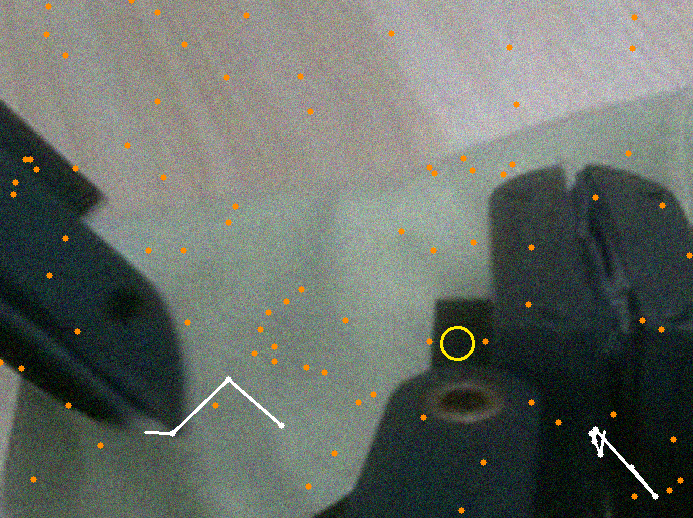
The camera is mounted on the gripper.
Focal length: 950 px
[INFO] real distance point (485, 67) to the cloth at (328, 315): 5.8 cm
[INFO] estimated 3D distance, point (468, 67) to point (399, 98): 1.2 cm
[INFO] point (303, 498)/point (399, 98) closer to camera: point (303, 498)
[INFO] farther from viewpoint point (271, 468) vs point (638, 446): point (271, 468)
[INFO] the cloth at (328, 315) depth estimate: 11.6 cm
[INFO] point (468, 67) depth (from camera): 15.3 cm
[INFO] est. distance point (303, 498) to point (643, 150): 5.5 cm
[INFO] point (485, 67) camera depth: 15.2 cm
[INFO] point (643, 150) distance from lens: 9.9 cm
